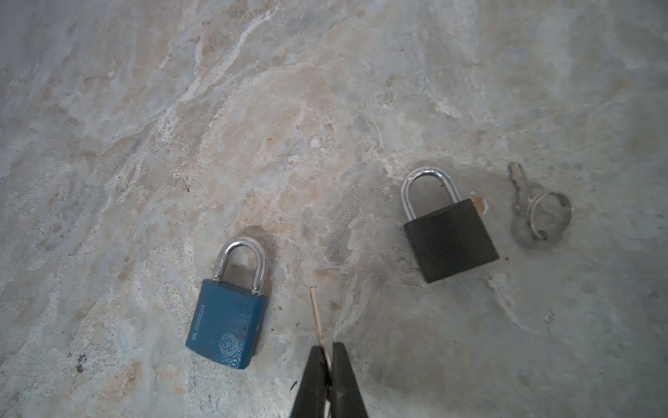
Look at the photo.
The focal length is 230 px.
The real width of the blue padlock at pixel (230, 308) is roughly 36mm.
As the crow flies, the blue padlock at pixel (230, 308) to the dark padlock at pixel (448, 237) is 114mm.
